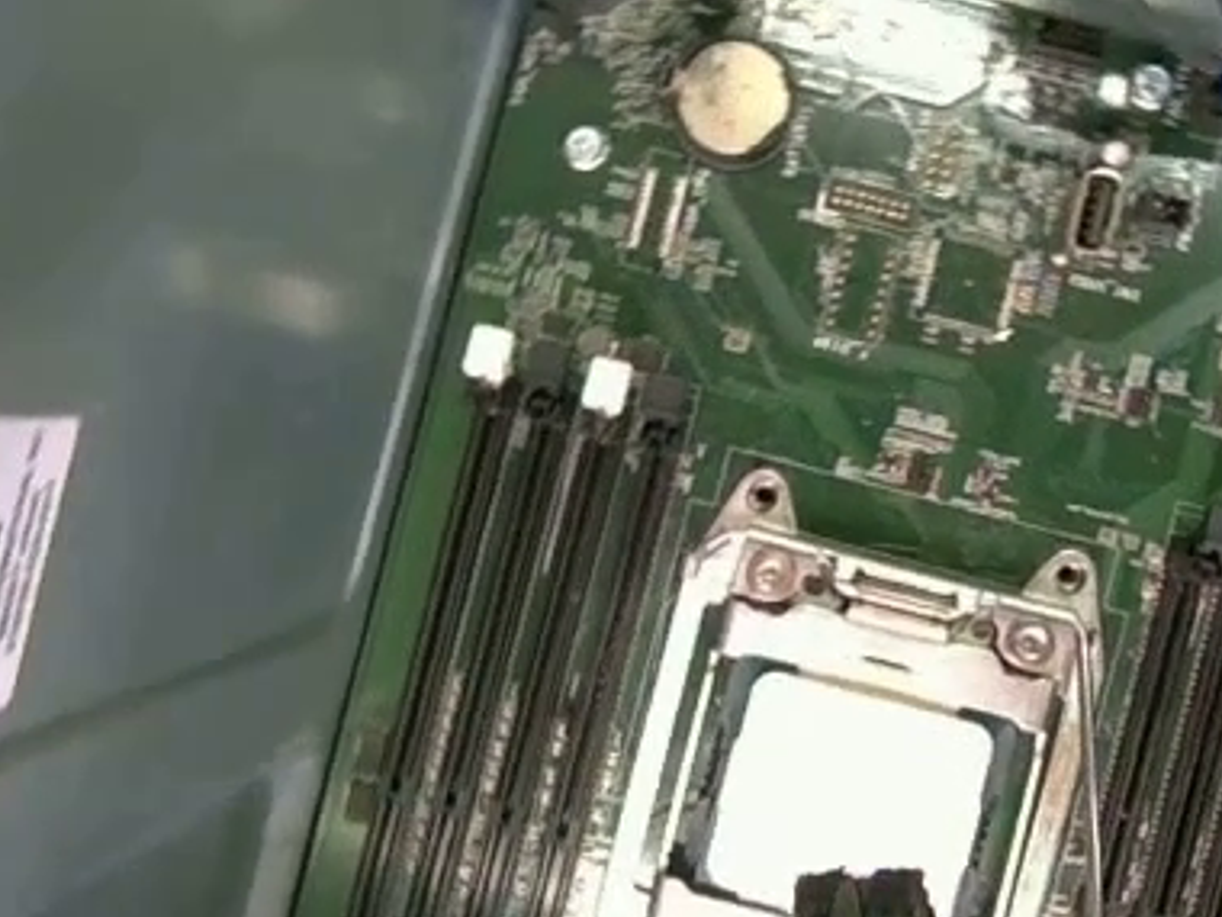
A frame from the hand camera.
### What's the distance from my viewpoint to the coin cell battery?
I'd estimate 22.2 centimeters.

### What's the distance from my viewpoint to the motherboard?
I'd estimate 22.7 centimeters.

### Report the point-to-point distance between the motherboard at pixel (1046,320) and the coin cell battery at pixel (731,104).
It's about 6.7 centimeters.

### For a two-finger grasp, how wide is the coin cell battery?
Just about 2.2 centimeters.

